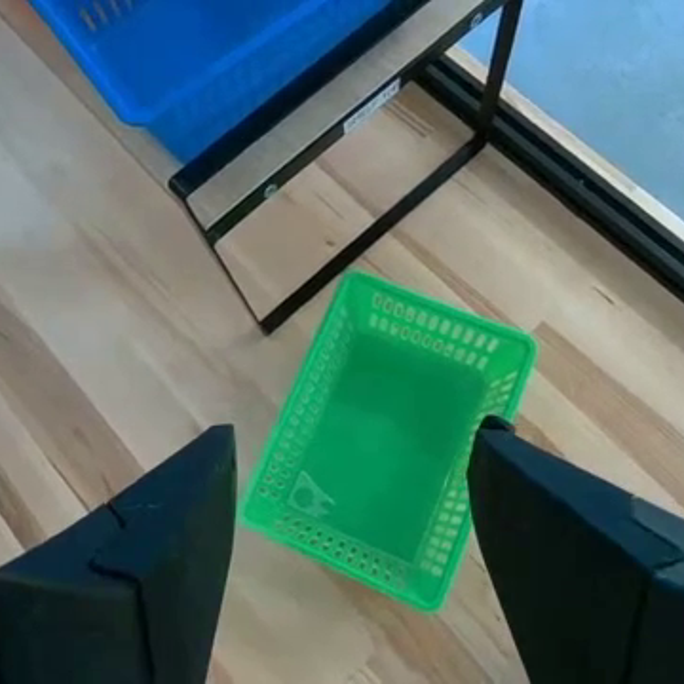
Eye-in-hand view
How far should the end effector advance along its axis to be level with the green basket at (415,367) in mm? -> 264 millimetres
Straight-line distance, gripper fingertips to the blue basket at (166,88) in mm? -> 162 millimetres
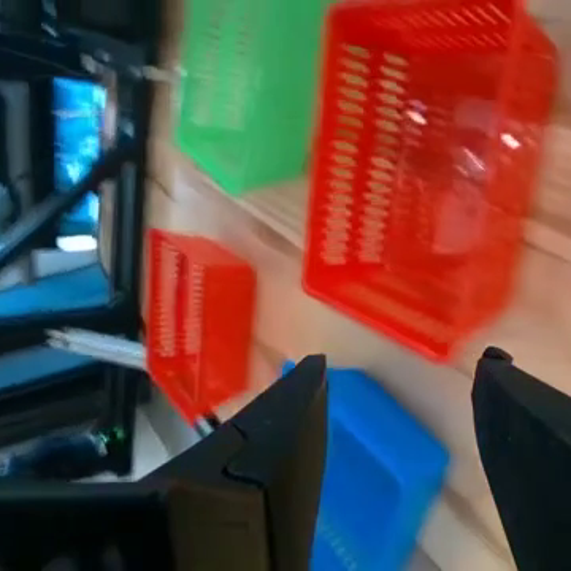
How far should the end effector advance along its axis to be level with the red basket at (438,84) in mm? -> 205 millimetres
Straight-line distance, gripper fingertips to the blue basket at (386,460) in mm? -> 186 millimetres
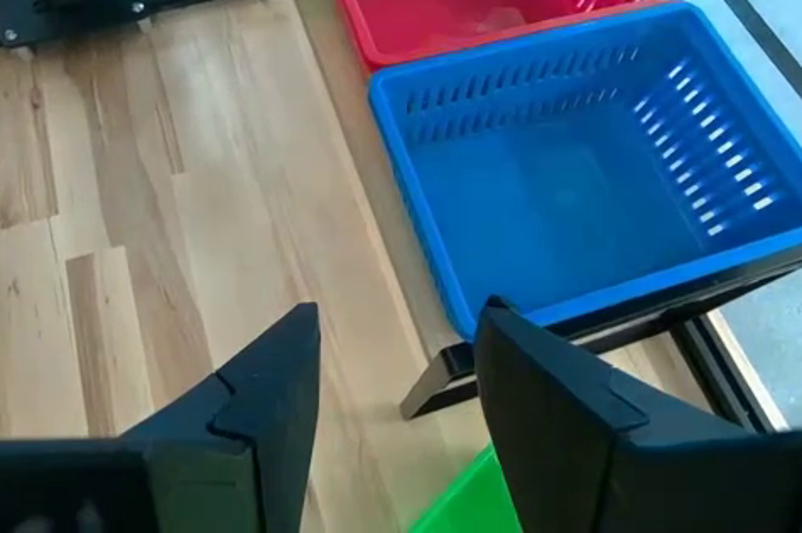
How far should the end effector advance along its axis to be level with the blue basket at (606,176) in mm? -> 306 millimetres
Straight-line distance, gripper fingertips to the green basket at (471,508) in mm? -> 296 millimetres
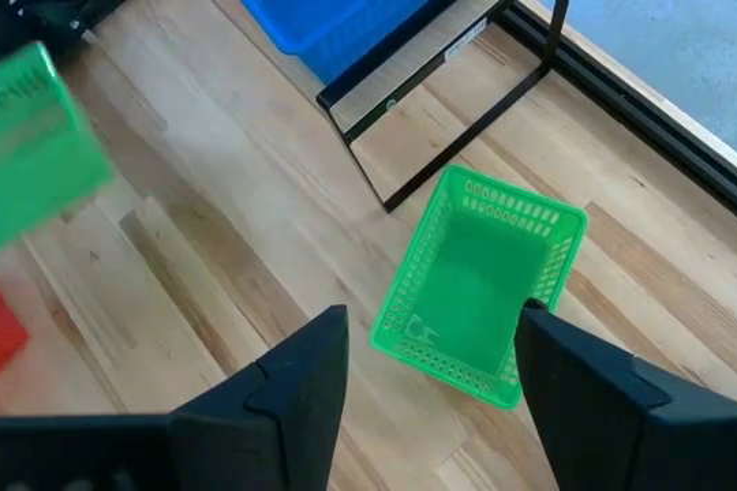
How far should the end effector advance along its axis to be level with the blue basket at (325,32) in mm? -> 133 millimetres
Straight-line distance, gripper fingertips to the green basket at (492,251) in mm? -> 283 millimetres
